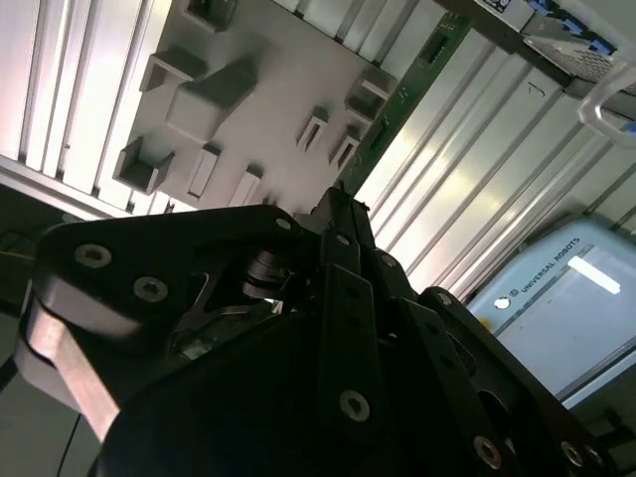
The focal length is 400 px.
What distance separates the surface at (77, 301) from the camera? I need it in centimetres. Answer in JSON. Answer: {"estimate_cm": 6.8}
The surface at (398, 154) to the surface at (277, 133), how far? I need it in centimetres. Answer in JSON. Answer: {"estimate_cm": 12.2}
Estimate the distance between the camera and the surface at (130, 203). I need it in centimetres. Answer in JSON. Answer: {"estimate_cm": 44.3}
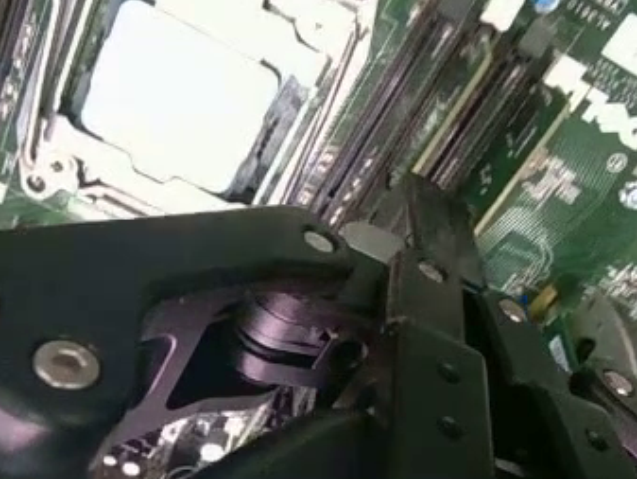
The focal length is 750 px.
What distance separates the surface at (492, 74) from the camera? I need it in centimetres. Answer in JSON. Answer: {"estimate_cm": 18.4}
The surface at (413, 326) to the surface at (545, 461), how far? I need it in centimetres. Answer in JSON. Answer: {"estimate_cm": 2.5}
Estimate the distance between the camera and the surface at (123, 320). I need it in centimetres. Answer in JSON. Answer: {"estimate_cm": 8.3}
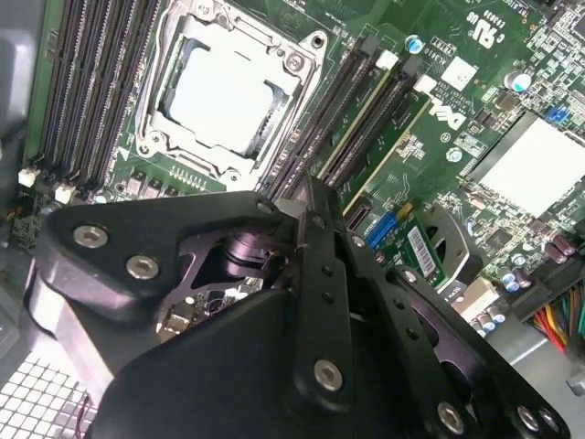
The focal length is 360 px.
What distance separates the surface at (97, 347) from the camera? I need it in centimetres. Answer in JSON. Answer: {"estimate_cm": 6.4}
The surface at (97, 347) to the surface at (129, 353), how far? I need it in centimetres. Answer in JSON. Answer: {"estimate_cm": 0.6}
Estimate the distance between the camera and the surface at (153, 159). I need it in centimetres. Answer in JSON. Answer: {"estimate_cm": 20.5}
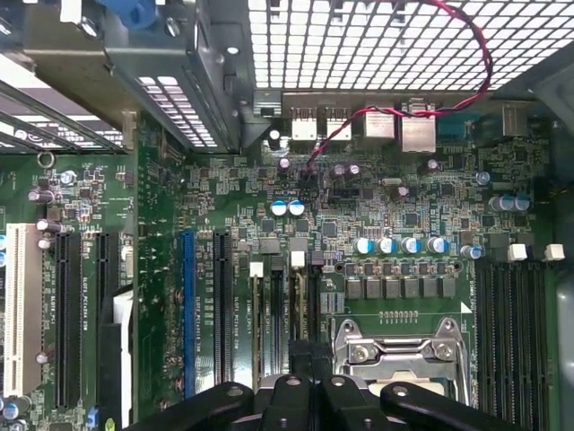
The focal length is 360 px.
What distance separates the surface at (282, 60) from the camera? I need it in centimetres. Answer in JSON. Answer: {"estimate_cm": 13.2}
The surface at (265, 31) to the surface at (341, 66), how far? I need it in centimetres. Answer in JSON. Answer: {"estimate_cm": 3.8}
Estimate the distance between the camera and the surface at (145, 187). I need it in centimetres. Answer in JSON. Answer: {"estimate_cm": 13.0}
